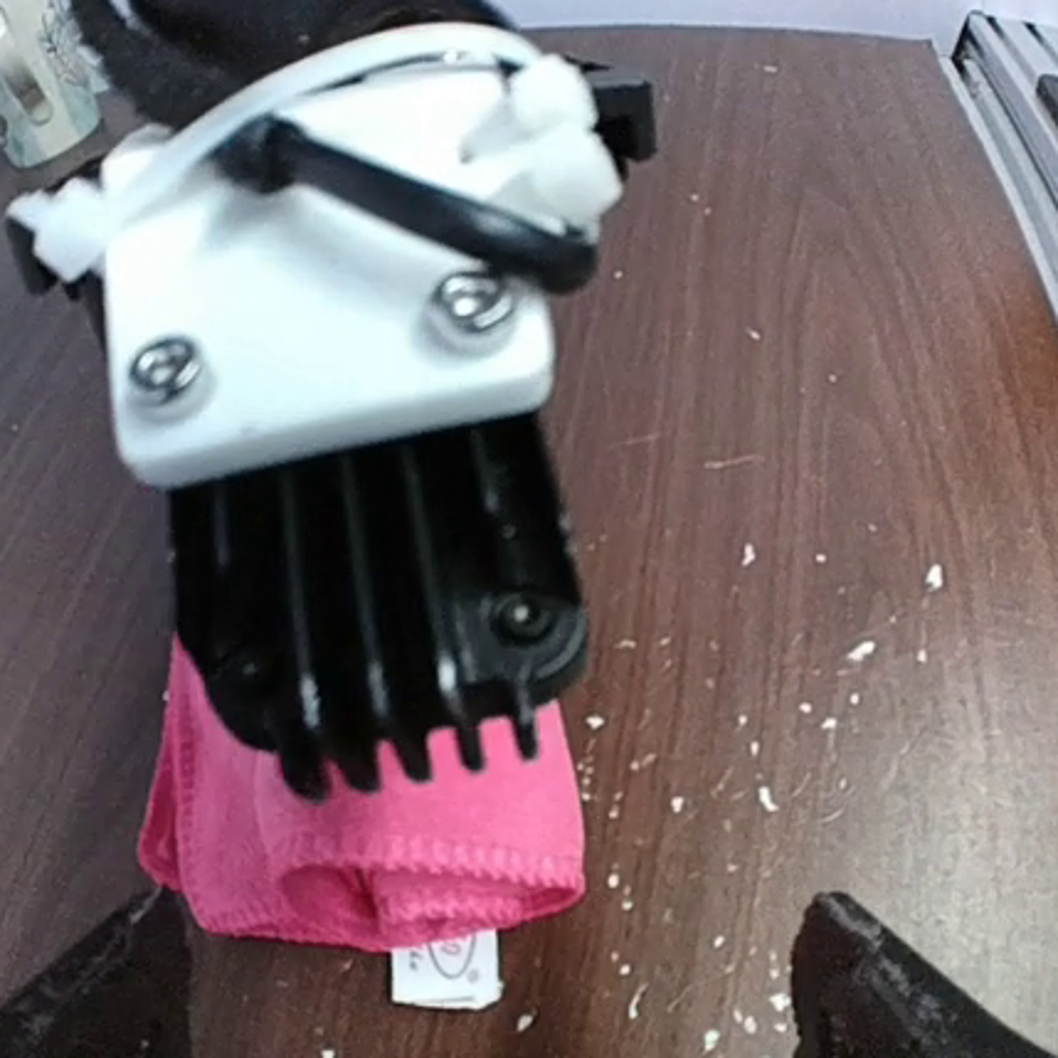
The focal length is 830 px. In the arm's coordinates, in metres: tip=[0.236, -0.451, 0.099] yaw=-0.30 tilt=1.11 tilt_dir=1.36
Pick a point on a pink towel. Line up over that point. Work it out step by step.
Pink towel: at (464, 852)
Going straight down, the gripper lands at: (560, 1008)
Gap right in the image ≈ -0.009 m
Gap up in the image ≈ 0.021 m
Image right, in the arm's axes = (cos(yaw), sin(yaw)) = (cos(-0.30), sin(-0.30)) = (0.955, -0.296)
Image up, in the arm's axes = (-sin(yaw), cos(yaw)) = (0.296, 0.955)
Move = gap right × image right + gap up × image up = -0.009 × (0.955, -0.296) + 0.021 × (0.296, 0.955) = (-0.002, 0.023) m
Target = tip + move = (0.236, -0.451) + (-0.002, 0.023) = (0.234, -0.428) m
Distance to move = √((-0.002)² + 0.023²) = 0.023 m
Lined up already (within 0.02 m)? 0.023 ≥ 0.02, so no
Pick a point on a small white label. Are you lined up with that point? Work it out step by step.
Small white label: at (447, 975)
Going straight down, the gripper lands at: (560, 1008)
Gap right in the image ≈ -0.024 m
Gap up in the image ≈ 0.008 m
Image right, in the arm's axes = (cos(yaw), sin(yaw)) = (cos(-0.30), sin(-0.30)) = (0.955, -0.296)
Image up, in the arm's axes = (-sin(yaw), cos(yaw)) = (0.296, 0.955)
Move = gap right × image right + gap up × image up = -0.024 × (0.955, -0.296) + 0.008 × (0.296, 0.955) = (-0.021, 0.015) m
Target = tip + move = (0.236, -0.451) + (-0.021, 0.015) = (0.215, -0.436) m
Distance to move = √((-0.021)² + 0.015²) = 0.026 m
Lined up (within 0.02 m)? 0.026 ≥ 0.02, so no
